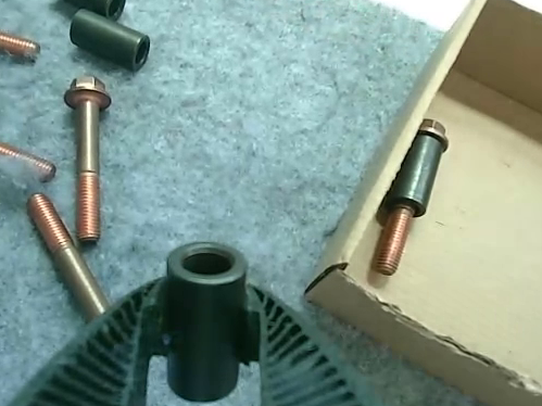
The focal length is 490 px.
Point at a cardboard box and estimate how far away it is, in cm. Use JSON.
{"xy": [501, 257], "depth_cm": 22.0}
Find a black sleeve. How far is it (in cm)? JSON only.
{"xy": [205, 339], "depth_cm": 11.2}
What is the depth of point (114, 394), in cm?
8.5
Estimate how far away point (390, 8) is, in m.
0.27
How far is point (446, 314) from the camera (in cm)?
20.7
